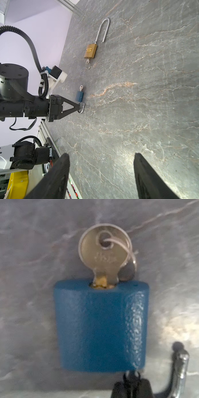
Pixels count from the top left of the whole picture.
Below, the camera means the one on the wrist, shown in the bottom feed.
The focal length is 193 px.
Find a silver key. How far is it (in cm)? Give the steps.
Location: (104, 254)
Endpoints: (84, 263), (131, 244)
Apparent size = √((131 - 84)² + (263 - 244)²) = 51 px
Actual size ≈ 2.0 cm
Distance from the camera = focal length × actual size / apparent size = 193 × 2.0 / 51 = 7.6 cm
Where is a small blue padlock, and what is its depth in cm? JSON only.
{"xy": [98, 328], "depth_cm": 7.7}
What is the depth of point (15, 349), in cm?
9.1
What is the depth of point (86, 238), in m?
0.075
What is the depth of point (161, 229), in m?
0.080
